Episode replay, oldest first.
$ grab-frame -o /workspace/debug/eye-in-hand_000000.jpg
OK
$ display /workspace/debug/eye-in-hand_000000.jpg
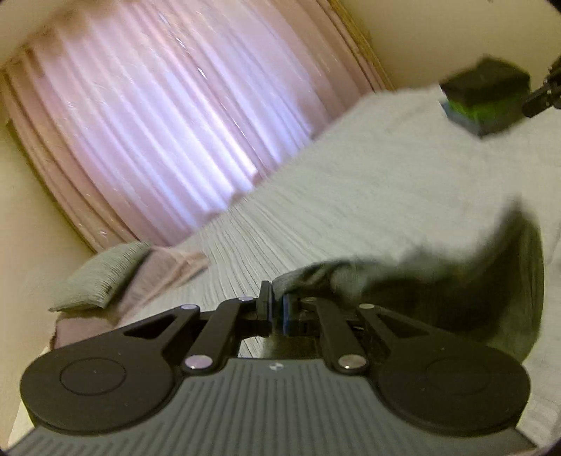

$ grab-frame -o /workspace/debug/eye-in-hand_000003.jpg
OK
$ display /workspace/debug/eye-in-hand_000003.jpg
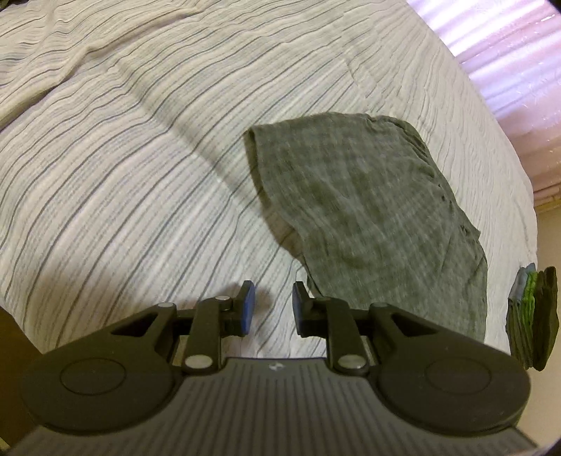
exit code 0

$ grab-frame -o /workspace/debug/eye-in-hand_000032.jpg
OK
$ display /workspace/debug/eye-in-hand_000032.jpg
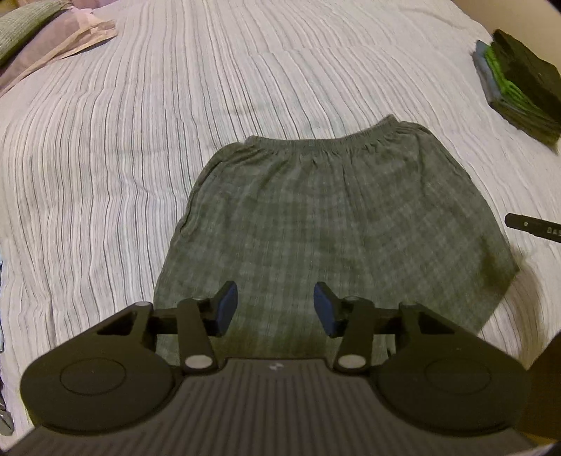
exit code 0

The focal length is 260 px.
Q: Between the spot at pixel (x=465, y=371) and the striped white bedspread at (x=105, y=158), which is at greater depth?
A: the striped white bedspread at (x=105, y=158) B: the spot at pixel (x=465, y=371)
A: A
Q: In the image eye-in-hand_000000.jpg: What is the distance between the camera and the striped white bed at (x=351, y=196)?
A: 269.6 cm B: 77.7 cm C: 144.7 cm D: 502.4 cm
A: B
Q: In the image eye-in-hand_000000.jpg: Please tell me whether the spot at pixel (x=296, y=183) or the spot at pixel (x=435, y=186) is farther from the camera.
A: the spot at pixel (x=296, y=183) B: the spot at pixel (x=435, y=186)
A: A
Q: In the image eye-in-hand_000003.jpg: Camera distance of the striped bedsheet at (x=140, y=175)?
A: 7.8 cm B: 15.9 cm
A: B
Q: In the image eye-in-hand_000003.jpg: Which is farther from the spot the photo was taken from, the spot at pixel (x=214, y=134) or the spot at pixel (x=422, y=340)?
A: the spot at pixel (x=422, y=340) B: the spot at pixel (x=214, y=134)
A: B
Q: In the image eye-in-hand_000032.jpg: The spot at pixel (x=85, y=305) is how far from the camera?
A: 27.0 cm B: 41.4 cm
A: A
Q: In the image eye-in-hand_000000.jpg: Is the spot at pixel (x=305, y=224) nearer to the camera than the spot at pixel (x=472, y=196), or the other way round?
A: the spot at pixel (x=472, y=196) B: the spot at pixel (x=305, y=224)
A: A
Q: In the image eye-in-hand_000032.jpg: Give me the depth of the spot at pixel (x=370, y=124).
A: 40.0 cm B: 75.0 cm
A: A
